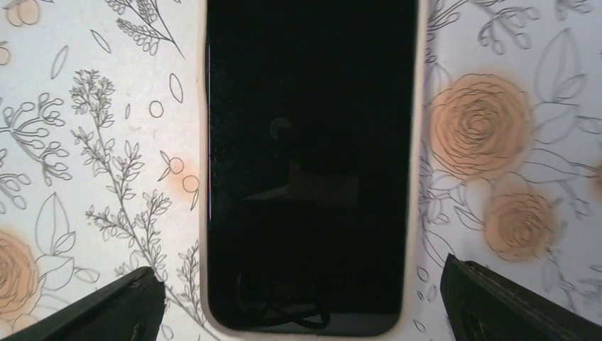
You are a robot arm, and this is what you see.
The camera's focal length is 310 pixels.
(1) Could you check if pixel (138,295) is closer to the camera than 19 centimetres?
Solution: yes
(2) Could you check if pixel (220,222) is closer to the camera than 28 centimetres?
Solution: yes
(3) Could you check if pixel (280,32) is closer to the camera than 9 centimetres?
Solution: no
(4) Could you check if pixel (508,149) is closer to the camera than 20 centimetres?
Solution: yes
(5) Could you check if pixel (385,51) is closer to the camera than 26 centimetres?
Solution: yes
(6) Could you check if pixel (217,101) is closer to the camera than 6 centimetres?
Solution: no
